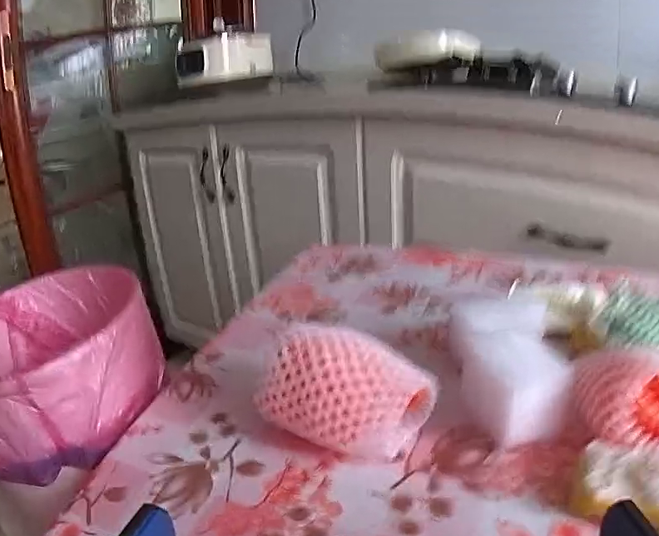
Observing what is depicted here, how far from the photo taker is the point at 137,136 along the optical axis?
1283 mm

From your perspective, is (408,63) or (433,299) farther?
(408,63)

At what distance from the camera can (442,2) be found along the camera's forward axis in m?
1.251

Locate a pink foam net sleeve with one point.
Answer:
(345, 392)

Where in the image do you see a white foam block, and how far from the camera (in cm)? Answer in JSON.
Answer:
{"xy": [507, 367], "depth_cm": 31.2}

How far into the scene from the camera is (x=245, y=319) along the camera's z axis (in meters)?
0.539

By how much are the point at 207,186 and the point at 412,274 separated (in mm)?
716

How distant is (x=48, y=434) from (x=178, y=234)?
1.008 meters

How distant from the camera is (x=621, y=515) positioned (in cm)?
8.6

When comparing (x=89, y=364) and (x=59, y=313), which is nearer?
(x=89, y=364)

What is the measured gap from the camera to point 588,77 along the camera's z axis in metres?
1.095

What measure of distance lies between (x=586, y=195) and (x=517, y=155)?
11.8 centimetres

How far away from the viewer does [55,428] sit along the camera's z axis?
14.07 inches

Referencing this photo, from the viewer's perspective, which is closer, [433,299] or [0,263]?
[433,299]

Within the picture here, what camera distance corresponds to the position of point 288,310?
0.549 m

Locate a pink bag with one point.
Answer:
(50,359)

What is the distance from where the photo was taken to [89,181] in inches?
56.70

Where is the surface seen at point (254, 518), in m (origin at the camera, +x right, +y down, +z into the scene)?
(-0.050, 0.153, 0.291)

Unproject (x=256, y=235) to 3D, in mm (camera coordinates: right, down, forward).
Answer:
(-162, -76, 1142)

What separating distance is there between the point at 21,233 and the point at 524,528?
1.419 m
